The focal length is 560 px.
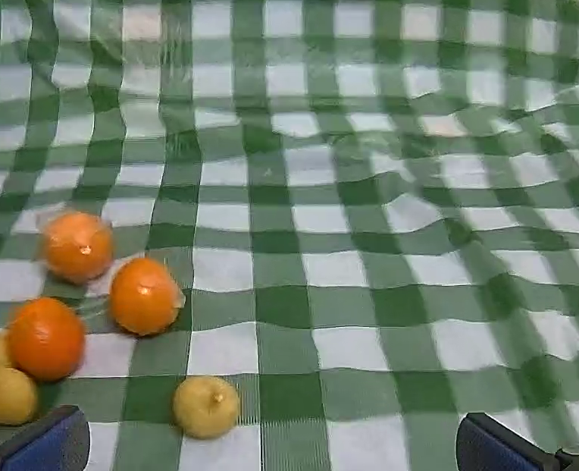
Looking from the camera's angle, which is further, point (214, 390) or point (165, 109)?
point (165, 109)

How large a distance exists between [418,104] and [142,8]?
9.79 inches

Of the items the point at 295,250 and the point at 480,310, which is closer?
the point at 480,310

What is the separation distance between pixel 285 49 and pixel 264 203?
171 millimetres

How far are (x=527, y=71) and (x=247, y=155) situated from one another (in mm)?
280

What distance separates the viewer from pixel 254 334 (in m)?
0.268

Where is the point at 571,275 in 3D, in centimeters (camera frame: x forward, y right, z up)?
(31.2, 17.0, -2.2)

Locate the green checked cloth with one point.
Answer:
[430, 152]

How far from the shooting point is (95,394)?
0.235 m

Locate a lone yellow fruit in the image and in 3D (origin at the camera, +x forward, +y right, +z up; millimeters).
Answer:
[207, 406], at (211, -32, -66)

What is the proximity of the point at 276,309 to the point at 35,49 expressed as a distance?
32.8 centimetres

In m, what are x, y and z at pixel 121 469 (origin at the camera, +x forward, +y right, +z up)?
(0.202, -0.066, -0.091)

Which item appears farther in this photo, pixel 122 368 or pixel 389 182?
pixel 389 182

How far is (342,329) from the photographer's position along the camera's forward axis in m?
0.273

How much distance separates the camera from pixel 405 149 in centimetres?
42.0

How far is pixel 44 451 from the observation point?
97 millimetres

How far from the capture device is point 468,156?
0.421 m

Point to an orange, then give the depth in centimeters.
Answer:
(45, 340), 23.1 centimeters

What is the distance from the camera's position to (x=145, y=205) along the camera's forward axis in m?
0.355

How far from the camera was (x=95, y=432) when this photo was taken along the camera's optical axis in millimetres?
217
